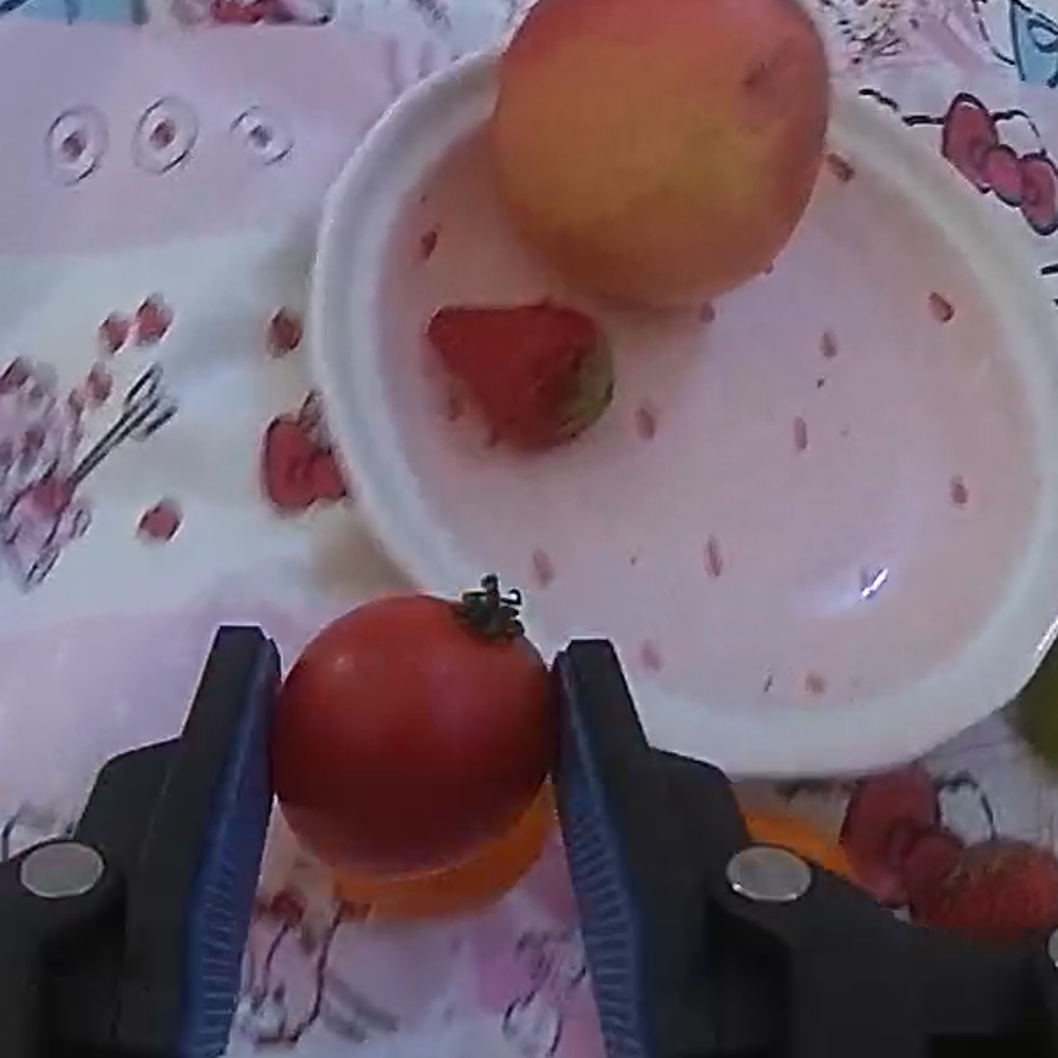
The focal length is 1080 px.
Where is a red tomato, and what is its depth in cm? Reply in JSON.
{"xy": [412, 733], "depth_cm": 10.8}
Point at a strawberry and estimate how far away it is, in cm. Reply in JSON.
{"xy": [515, 371], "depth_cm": 22.4}
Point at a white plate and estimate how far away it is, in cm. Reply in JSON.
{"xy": [963, 672], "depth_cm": 20.7}
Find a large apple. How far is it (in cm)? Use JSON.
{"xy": [659, 129], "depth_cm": 20.6}
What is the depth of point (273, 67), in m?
0.257
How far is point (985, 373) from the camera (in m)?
0.262
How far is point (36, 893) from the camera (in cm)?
7.4
